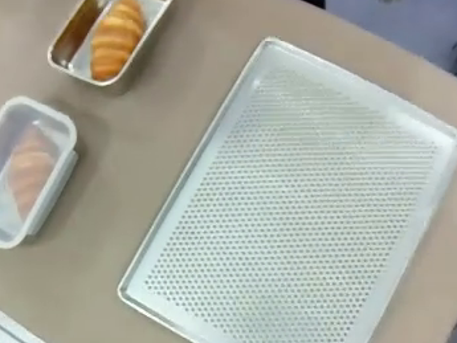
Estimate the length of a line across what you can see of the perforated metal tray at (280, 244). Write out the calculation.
Physical size ~ 30.8 cm
Edges: (189, 161), (399, 277)
Apparent size = sqrt((399 - 189)**2 + (277 - 161)**2) = 240 px
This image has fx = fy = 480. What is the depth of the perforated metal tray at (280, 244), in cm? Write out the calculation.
Distance from the camera = focal length * physical size / apparent size = 480 * 30.8 / 240 = 61.6 cm
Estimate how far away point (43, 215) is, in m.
0.61
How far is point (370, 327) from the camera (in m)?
0.57
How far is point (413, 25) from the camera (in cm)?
153.3
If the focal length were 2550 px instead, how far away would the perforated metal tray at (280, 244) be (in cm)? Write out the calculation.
Distance from the camera = focal length * physical size / apparent size = 2550 * 30.8 / 240 = 327.2 cm
